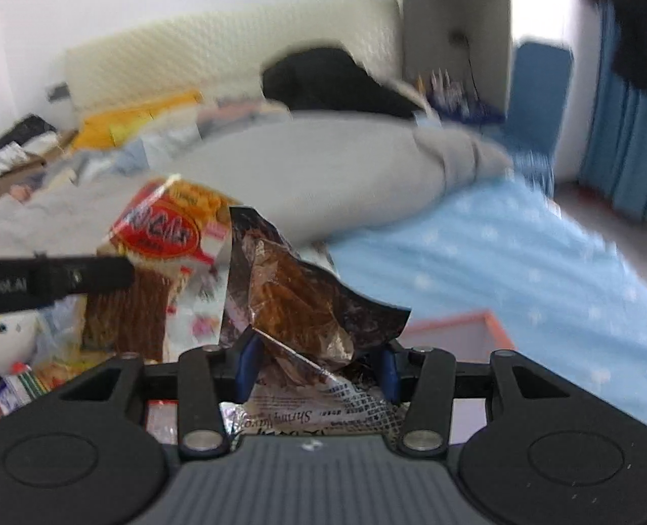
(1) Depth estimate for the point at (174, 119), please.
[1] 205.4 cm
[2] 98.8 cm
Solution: [2] 98.8 cm
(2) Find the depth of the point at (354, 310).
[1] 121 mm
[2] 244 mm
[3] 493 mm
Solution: [1] 121 mm
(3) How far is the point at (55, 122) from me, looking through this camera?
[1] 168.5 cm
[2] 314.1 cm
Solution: [1] 168.5 cm
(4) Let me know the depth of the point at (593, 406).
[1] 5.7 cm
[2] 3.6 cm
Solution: [1] 5.7 cm
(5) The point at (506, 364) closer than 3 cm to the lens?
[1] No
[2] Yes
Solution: [1] No
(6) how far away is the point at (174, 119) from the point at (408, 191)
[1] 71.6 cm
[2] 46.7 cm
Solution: [1] 71.6 cm
